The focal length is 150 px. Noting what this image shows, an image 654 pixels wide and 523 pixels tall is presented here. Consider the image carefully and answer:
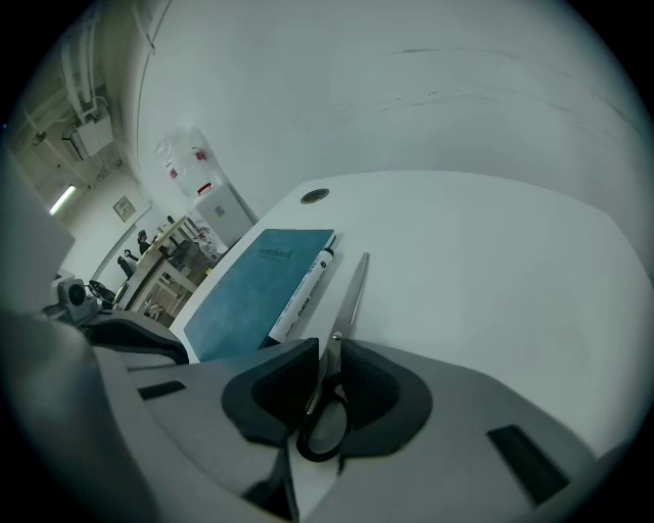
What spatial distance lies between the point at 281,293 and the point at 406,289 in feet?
0.391

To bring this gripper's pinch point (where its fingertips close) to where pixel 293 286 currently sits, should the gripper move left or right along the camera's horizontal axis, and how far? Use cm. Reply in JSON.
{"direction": "left", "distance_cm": 2.7}

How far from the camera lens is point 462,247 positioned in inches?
5.27

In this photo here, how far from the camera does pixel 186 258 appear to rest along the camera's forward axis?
8.675 ft

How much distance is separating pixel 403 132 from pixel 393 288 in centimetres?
49.4

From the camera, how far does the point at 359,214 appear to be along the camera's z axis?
0.230 metres

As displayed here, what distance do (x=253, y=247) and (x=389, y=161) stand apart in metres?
0.493

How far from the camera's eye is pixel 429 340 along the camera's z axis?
0.096 metres

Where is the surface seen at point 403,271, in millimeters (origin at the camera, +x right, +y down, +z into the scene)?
(74, 10, 142)

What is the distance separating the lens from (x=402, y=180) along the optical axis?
269 millimetres

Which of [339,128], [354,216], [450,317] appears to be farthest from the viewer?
[339,128]

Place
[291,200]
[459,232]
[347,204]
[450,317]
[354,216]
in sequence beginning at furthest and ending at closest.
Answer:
1. [291,200]
2. [347,204]
3. [354,216]
4. [459,232]
5. [450,317]

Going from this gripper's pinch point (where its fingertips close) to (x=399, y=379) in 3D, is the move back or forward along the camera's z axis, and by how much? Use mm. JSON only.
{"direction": "back", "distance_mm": 55}

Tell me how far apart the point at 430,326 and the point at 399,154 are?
520 millimetres

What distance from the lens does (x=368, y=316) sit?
12.5 centimetres

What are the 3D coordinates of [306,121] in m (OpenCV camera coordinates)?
(-0.077, -0.508, 0.445)

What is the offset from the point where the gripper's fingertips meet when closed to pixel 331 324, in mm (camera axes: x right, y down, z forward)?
(11, 3, 24)

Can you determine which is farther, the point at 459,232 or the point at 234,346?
the point at 459,232

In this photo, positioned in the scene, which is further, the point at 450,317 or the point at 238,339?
the point at 238,339

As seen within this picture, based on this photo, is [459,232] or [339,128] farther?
[339,128]

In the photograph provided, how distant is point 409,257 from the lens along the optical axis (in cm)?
15.0

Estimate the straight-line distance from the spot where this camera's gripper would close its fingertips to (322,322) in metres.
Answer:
0.028

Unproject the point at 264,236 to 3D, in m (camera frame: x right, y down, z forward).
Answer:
(-0.108, -0.042, 0.253)

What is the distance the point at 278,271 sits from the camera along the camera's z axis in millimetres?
177

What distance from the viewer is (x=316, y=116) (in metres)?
0.423

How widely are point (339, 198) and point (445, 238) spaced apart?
0.198 metres

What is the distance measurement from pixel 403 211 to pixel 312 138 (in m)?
0.513
